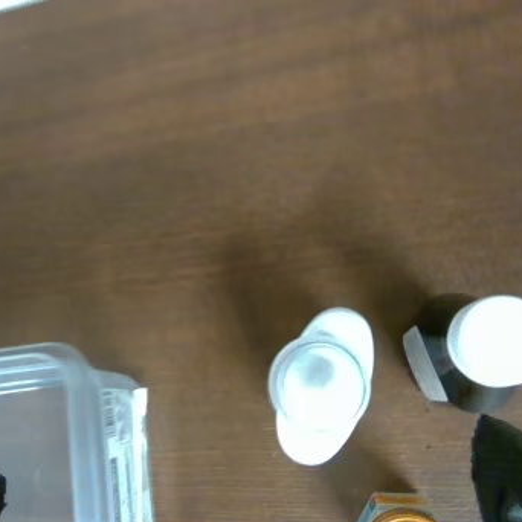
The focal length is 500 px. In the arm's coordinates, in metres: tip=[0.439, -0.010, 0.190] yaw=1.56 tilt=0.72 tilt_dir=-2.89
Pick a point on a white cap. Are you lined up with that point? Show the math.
White cap: at (499, 330)
Where the gripper would land if lowered vertically: (288, 423)
Gap right in the image ~ 0.081 m
Gap up in the image ~ 0.034 m
Image right, in the arm's axes = (cos(yaw), sin(yaw)) = (cos(1.56), sin(1.56)) = (0.011, 1.000)
Image up, in the arm's axes = (-sin(yaw), cos(yaw)) = (-1.000, 0.011)
Move = gap right * image right + gap up * image up = 0.081 * (0.011, 1.000) + 0.034 * (-1.000, 0.011) = (-0.033, 0.081) m
Goal = tip + move = (0.439, -0.010) + (-0.033, 0.081) = (0.406, 0.071) m
Length of the move = sqrt((-0.033)**2 + 0.081**2) = 0.087 m
Lined up (within 0.02 m)? 0.087 >= 0.02, so no
